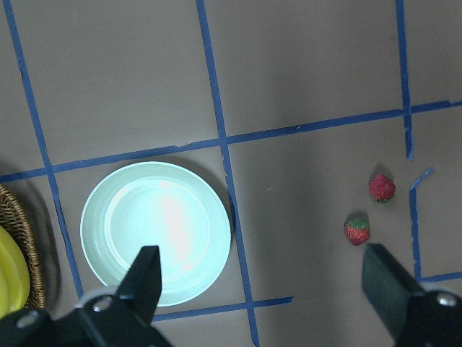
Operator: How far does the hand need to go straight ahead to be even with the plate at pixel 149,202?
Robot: Still 11.2in.
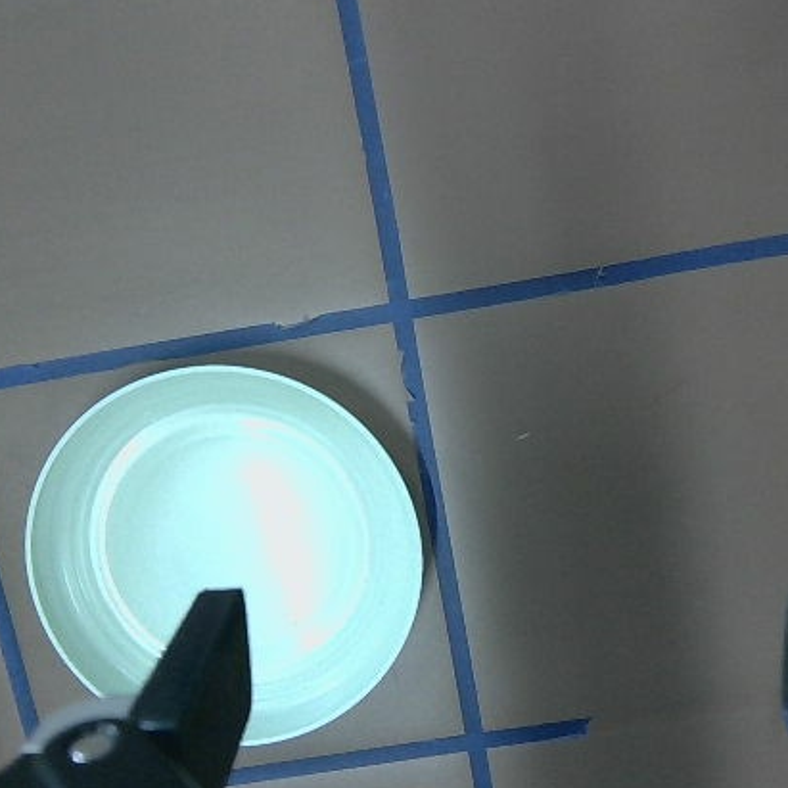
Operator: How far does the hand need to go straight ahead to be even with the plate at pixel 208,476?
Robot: Still 11.4in.
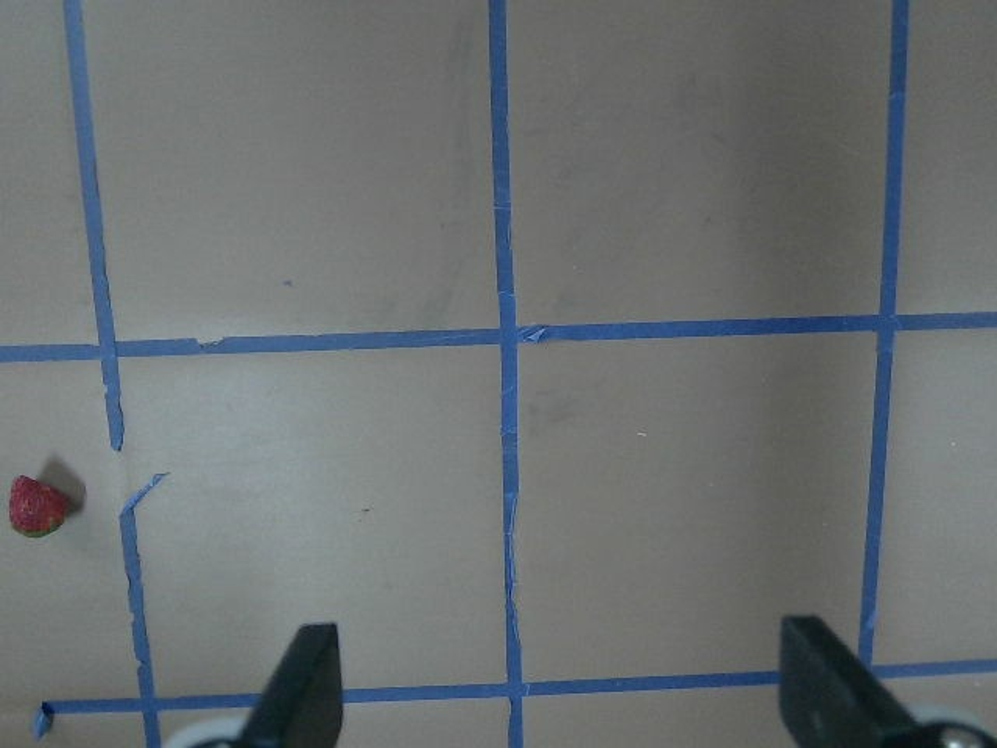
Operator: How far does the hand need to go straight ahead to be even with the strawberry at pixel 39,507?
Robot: Still 10.2in.
